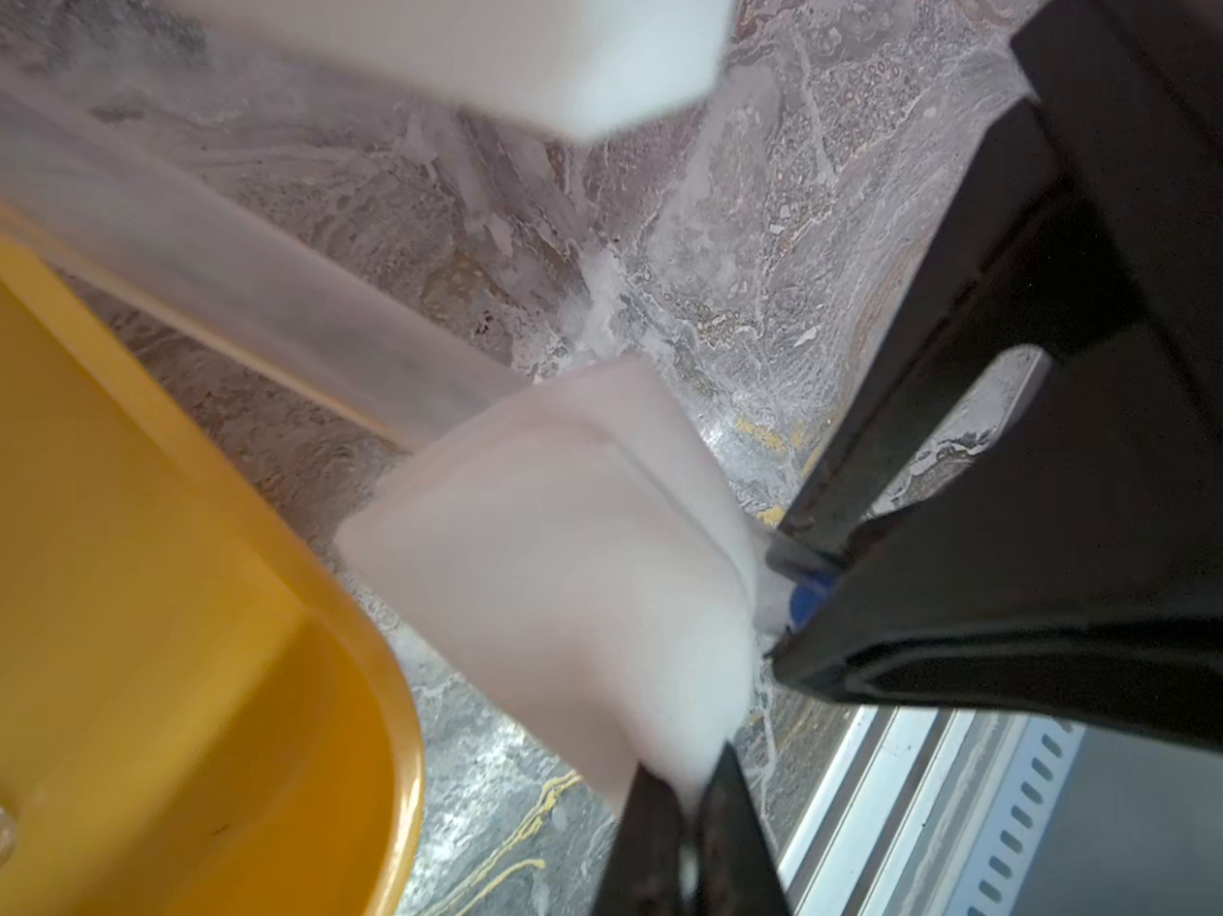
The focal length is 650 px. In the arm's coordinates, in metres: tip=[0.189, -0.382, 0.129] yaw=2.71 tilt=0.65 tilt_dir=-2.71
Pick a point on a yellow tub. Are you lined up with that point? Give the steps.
Yellow tub: at (34, 571)
Spot straight below the gripper: (524, 587)
Error right in the image: about -0.110 m
Error up in the image: about 0.017 m
Image right, in the arm's axes = (cos(yaw), sin(yaw)) = (cos(2.71), sin(2.71)) = (-0.908, 0.418)
Image up, in the arm's axes = (-sin(yaw), cos(yaw)) = (-0.418, -0.908)
Move = error right * image right + error up * image up = -0.110 * (-0.908, 0.418) + 0.017 * (-0.418, -0.908) = (0.093, -0.061) m
New position = tip + move = (0.189, -0.382) + (0.093, -0.061) = (0.282, -0.443) m
Length of the move = sqrt(0.093^2 + (-0.061)^2) = 0.111 m
Lined up (within 0.02 m)? 0.111 >= 0.02, so no
